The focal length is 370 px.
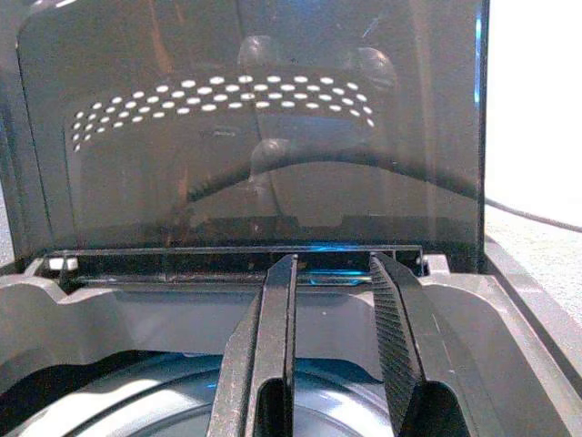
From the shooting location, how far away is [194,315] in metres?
0.31

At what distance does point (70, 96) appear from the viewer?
12.20 inches

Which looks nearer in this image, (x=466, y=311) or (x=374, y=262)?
(x=374, y=262)

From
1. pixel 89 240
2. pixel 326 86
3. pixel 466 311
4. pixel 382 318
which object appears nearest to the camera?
pixel 382 318

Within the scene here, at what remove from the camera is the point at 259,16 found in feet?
0.88

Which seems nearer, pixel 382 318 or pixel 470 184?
pixel 382 318

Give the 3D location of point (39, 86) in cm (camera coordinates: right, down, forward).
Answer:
(-21.6, -10.9, 31.3)

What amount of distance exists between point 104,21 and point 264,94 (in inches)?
5.61

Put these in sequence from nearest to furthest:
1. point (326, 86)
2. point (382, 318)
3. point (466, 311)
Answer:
point (382, 318) < point (466, 311) < point (326, 86)

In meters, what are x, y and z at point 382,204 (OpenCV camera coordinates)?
(0.067, -0.007, 0.273)

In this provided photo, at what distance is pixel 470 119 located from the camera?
0.25 m

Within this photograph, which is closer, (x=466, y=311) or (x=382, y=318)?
(x=382, y=318)

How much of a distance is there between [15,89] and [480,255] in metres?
0.40

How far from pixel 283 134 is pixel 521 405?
8.64 inches

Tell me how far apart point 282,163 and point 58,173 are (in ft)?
0.68

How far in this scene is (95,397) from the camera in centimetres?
36.0

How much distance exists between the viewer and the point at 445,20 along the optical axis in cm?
24.2

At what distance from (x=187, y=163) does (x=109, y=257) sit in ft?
0.37

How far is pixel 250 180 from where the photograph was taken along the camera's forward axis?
297 millimetres

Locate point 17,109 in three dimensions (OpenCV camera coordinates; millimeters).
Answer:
(-241, -91, 320)

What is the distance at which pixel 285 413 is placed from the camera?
0.07m

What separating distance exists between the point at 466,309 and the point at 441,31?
0.591 feet

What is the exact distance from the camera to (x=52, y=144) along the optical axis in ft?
1.06
